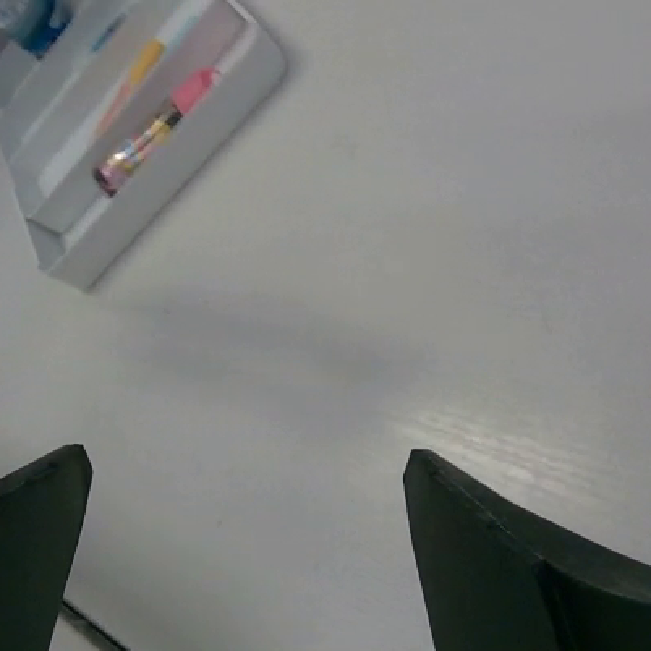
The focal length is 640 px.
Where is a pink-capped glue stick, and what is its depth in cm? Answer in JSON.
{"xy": [127, 159], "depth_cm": 51.3}
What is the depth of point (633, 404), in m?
0.300
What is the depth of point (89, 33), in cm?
65.1
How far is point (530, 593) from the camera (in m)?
0.077
